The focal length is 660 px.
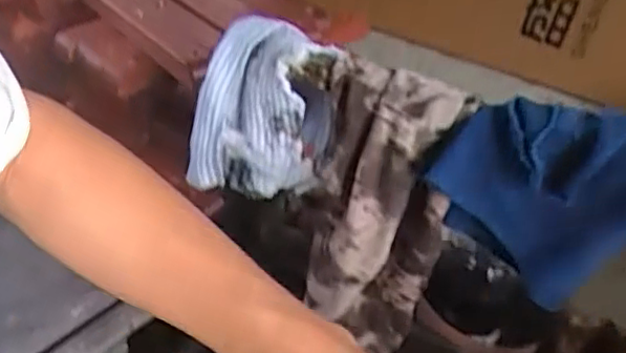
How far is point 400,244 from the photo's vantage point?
53.1 centimetres

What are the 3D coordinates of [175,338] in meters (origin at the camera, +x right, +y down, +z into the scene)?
(-0.141, 0.166, 0.662)

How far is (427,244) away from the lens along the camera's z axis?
505 millimetres

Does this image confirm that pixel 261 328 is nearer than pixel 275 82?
Yes

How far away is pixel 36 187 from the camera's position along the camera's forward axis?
1.200 ft

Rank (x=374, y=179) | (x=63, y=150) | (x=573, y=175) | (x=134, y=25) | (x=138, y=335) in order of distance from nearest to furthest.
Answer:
(x=63, y=150)
(x=573, y=175)
(x=374, y=179)
(x=138, y=335)
(x=134, y=25)

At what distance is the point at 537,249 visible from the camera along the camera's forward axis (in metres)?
0.453

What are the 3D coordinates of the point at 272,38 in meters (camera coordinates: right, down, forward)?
(-0.031, -0.104, 0.504)

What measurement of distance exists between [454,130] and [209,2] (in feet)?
1.409

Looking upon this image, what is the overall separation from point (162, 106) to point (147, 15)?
0.361 feet

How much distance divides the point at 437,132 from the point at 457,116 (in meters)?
0.018

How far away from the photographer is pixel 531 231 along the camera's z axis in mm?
451

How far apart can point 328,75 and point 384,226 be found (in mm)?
117

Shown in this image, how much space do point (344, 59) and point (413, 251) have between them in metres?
0.155

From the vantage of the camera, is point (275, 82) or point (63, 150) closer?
point (63, 150)

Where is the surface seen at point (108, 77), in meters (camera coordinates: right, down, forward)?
(-0.248, -0.120, 0.788)

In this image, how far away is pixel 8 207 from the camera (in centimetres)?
37.8

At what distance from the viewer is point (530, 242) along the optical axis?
0.454m

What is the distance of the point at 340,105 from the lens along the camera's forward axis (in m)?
0.509

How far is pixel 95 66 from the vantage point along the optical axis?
2.591ft

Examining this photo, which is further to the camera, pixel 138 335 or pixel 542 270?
pixel 138 335

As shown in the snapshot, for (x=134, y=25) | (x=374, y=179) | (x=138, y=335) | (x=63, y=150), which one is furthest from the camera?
(x=134, y=25)

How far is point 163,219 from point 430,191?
0.650ft
